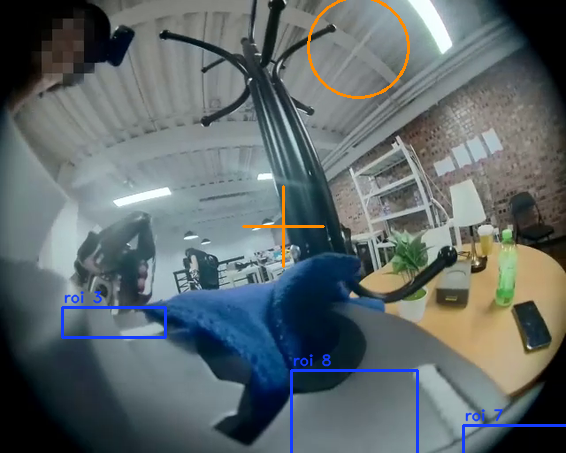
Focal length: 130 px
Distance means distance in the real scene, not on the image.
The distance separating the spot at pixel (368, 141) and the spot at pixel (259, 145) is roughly 7 ft.
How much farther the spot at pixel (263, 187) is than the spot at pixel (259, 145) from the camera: 4 ft.
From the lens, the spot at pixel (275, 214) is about 17 ft away.
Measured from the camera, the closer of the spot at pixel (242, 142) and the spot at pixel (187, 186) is the spot at pixel (242, 142).
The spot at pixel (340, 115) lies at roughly 7 ft from the camera.
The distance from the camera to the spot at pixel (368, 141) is 7 ft.
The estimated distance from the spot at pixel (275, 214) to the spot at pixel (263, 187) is 6 ft.
